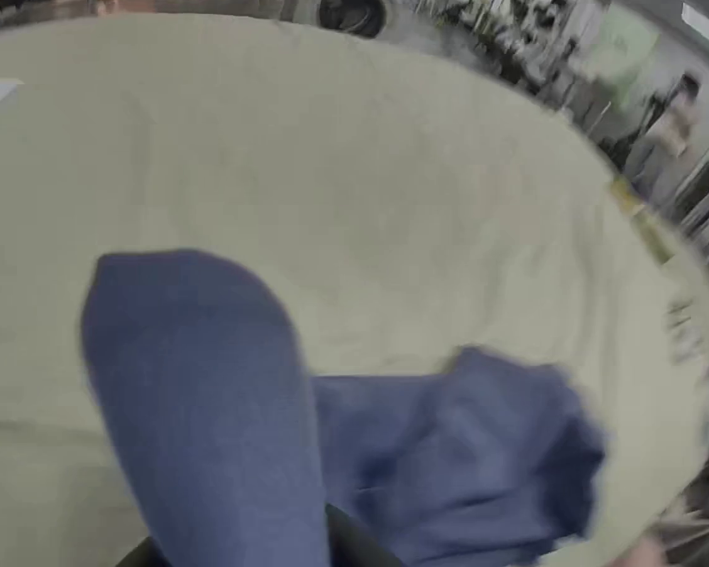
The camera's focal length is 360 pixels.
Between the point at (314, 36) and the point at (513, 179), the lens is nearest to the point at (513, 179).
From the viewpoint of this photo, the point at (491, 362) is 28.9 cm away.
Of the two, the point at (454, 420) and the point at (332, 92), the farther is the point at (332, 92).
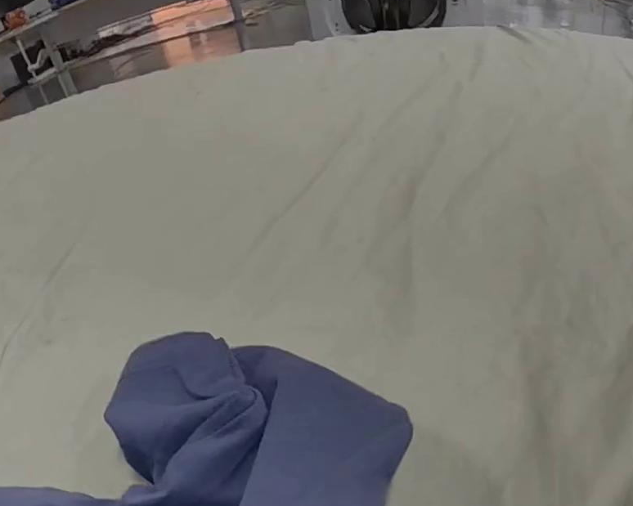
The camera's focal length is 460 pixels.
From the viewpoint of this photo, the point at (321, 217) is 29.5 cm away.
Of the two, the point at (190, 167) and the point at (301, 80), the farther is the point at (301, 80).
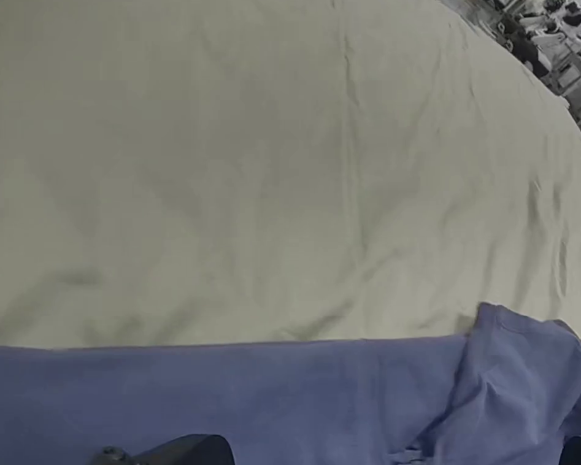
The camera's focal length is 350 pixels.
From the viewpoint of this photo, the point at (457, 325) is 24.1 cm away.
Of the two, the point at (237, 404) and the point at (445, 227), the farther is the point at (445, 227).
